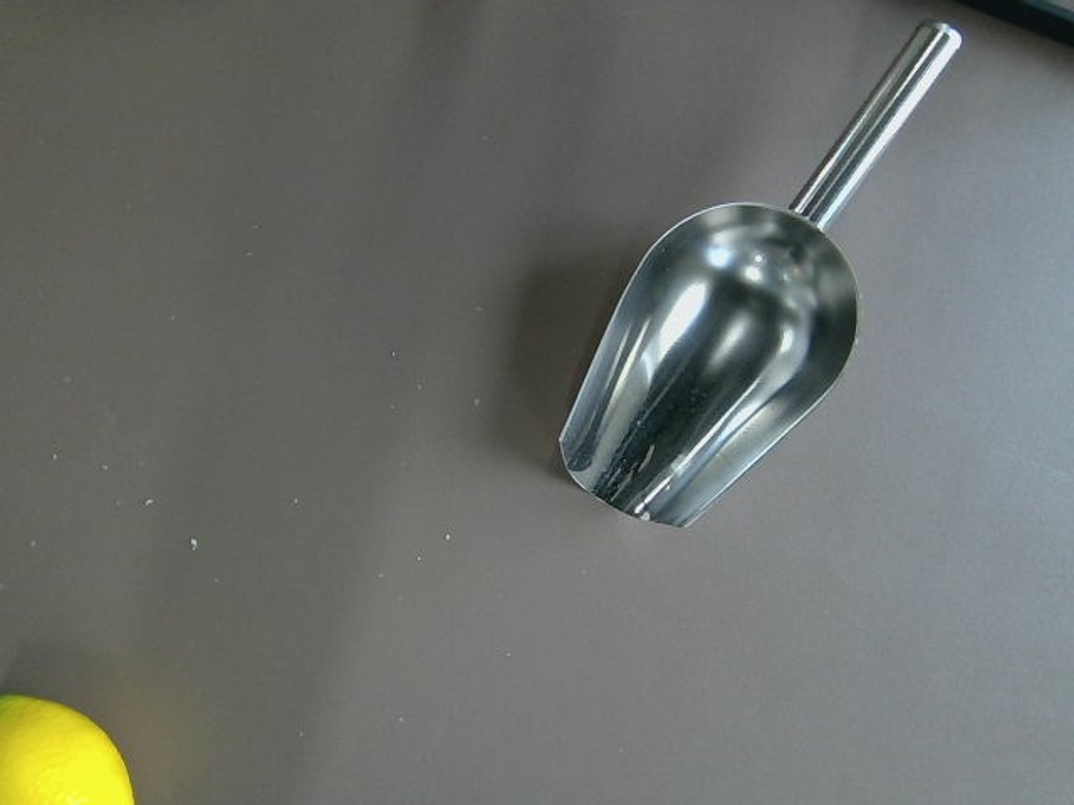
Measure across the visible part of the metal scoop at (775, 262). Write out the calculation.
Real size ≈ 7.8 cm
Endpoints: (686, 218), (856, 303)
Apparent size = √((856 - 686)² + (303 - 218)²) = 190 px
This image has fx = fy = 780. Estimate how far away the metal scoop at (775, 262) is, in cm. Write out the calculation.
Distance from the camera = focal length · real size / apparent size = 780 · 7.8 / 190 = 32.0 cm
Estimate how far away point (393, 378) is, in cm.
35.1
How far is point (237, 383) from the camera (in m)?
0.347
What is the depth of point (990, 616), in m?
0.372
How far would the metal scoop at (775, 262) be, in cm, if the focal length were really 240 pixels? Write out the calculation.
Distance from the camera = focal length · real size / apparent size = 240 · 7.8 / 190 = 9.9 cm
